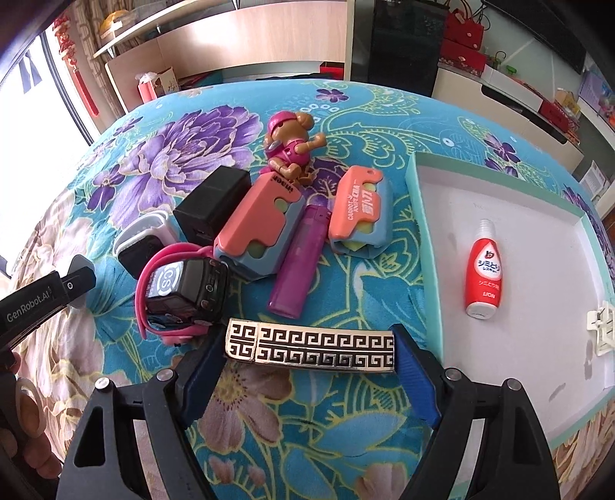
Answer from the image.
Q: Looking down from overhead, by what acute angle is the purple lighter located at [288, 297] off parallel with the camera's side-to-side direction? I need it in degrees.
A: 73°
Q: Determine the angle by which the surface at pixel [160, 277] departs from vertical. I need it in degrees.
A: 70°
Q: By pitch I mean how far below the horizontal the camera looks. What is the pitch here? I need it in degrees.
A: 60°
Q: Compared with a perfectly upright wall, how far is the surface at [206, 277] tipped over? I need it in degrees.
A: 51°
